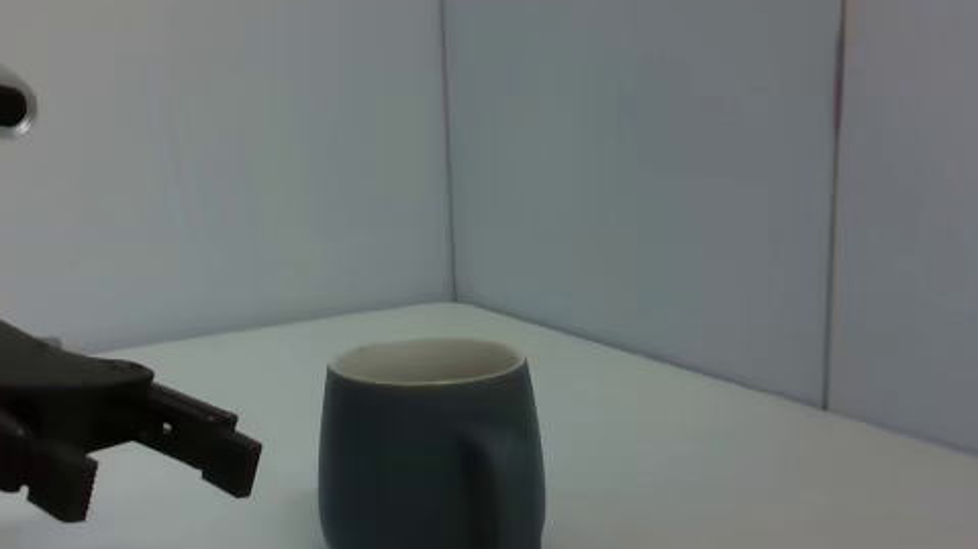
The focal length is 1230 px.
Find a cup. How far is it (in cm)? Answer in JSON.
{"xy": [429, 468], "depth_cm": 46.1}
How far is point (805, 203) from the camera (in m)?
0.677
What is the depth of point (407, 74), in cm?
95.0
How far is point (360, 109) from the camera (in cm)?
93.8
